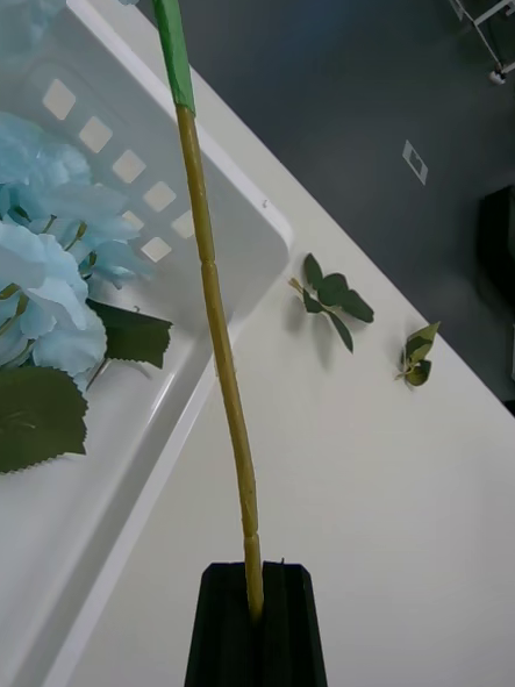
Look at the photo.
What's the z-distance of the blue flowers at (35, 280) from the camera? 0.175 m
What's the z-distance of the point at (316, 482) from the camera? 0.435 m
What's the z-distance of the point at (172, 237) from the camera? 0.318 m
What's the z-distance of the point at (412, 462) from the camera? 0.548 m
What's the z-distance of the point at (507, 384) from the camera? 2.639 m
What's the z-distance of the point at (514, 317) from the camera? 2.918 m
